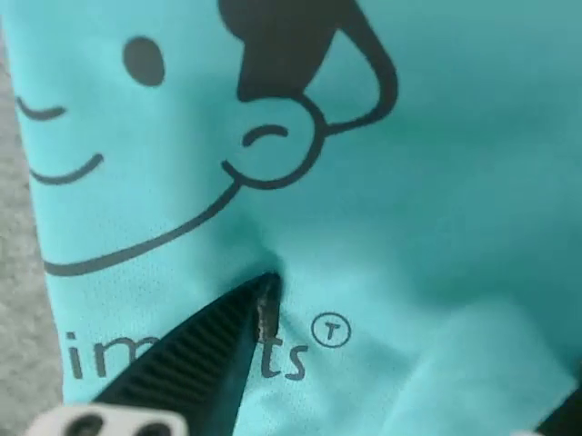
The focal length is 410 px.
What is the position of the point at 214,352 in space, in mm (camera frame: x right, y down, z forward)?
(-20, 31, 95)

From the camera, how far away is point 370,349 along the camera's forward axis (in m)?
0.125

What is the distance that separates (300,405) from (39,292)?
3.44 inches

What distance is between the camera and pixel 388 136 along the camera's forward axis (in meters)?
0.101

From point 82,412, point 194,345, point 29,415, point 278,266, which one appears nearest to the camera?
point 82,412

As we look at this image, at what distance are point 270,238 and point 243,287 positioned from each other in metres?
0.016

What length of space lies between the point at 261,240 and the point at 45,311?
71 millimetres

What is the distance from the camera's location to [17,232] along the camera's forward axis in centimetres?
11.6

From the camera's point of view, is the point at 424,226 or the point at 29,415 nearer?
the point at 424,226

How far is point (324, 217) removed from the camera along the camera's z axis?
0.110 metres

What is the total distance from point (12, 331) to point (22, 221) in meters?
0.041

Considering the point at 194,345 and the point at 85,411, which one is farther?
the point at 194,345

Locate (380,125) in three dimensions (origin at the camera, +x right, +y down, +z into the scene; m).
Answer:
(0.020, -0.023, 0.100)

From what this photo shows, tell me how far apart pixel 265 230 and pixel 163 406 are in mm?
50

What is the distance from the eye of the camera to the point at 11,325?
13.0 cm

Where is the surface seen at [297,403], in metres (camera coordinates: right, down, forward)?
(-0.001, 0.060, 0.133)

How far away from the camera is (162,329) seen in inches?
4.91

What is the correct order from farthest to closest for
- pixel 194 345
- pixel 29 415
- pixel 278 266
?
pixel 29 415, pixel 278 266, pixel 194 345

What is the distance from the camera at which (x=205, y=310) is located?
10.6 cm

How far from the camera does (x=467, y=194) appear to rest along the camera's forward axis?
0.105 metres

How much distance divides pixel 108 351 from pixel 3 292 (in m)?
0.036

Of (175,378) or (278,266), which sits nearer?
(175,378)

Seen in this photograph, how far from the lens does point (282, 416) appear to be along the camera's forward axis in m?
0.134
